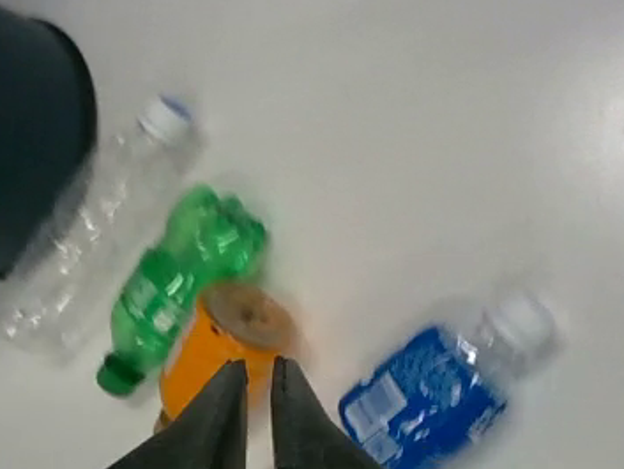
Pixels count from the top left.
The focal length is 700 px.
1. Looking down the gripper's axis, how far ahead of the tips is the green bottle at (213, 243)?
Roughly 21.5 centimetres.
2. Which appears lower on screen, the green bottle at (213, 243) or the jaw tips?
In the picture, the jaw tips appear lower than the green bottle at (213, 243).
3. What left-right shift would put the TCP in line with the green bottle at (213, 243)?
Estimate: 3.8 centimetres to the left.
